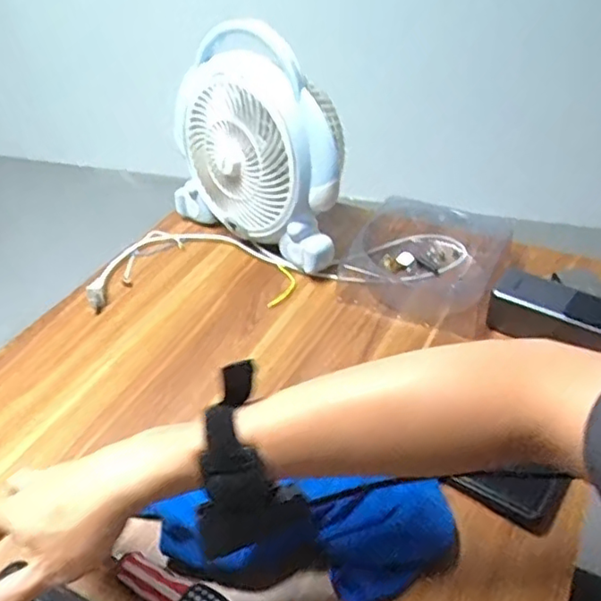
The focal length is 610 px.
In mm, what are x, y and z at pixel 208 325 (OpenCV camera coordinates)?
(-105, 29, 692)

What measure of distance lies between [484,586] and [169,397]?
0.34 meters

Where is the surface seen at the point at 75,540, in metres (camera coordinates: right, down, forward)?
(-0.126, 0.135, 0.340)

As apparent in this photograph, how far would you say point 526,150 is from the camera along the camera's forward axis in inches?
28.56

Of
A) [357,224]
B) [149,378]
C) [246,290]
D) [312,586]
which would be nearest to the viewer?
[312,586]

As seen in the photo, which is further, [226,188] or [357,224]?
[357,224]

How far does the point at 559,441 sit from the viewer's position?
315 mm

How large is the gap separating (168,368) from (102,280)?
17.4 cm

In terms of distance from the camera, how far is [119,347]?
2.195ft

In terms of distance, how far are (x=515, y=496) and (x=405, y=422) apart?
0.642 ft

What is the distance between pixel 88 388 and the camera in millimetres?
626

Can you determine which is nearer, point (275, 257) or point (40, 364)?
point (40, 364)

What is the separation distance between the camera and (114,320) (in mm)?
704

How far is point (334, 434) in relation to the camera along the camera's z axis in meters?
0.34

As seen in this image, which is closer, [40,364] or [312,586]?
[312,586]

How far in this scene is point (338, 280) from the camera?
2.380ft

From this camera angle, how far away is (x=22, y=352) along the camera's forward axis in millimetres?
660

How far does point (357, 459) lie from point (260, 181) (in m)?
0.45

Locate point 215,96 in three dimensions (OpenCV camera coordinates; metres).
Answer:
(-0.103, -0.247, 0.733)

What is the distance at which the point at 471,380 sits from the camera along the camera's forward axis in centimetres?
32.0

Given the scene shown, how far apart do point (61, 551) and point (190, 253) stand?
0.50 meters

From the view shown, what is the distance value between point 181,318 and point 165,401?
116mm

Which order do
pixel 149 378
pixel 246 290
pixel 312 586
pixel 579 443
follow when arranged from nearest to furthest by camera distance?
pixel 579 443 → pixel 312 586 → pixel 149 378 → pixel 246 290
